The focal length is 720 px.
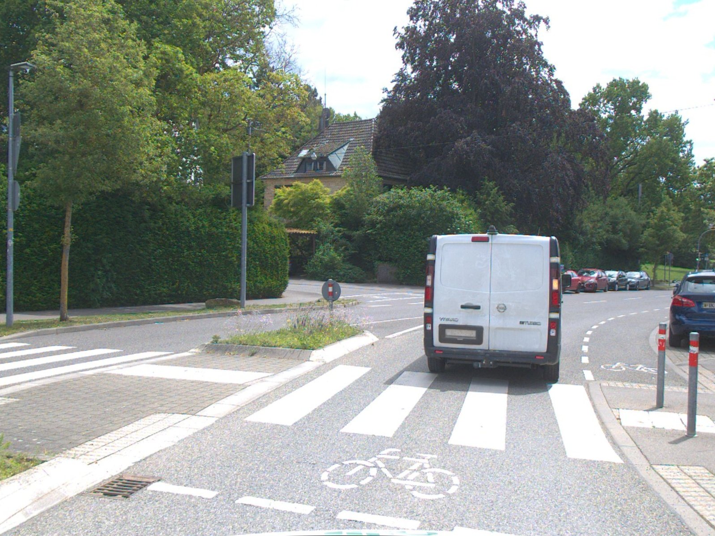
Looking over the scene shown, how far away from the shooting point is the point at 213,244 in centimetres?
2532

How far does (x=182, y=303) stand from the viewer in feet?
79.8

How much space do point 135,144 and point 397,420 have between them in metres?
11.3

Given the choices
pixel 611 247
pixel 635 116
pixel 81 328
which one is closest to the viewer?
pixel 81 328

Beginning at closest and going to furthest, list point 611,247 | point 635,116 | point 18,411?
1. point 18,411
2. point 611,247
3. point 635,116

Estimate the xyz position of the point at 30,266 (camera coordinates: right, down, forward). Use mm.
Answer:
(-8948, -27, 19574)

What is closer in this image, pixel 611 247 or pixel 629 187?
pixel 611 247

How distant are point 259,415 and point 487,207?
39815 millimetres

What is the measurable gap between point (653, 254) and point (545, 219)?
17.4 meters

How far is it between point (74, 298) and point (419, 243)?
2513 cm

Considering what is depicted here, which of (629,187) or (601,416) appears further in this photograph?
(629,187)

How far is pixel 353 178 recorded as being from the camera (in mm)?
46675

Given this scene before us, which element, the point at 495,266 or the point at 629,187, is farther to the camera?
the point at 629,187

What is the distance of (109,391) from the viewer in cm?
809

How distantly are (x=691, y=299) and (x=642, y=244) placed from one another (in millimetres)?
51086

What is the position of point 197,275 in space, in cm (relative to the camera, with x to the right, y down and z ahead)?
(-553, 26, 2476)

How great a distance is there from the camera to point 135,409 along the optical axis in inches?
287

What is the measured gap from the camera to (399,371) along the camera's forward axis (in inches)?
406

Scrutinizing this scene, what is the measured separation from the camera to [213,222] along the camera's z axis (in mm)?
25465

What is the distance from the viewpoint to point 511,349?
9364mm

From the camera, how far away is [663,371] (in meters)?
11.4

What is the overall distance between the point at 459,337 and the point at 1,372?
6.12 metres

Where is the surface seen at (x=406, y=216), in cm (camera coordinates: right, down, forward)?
(288, -290, 4275)
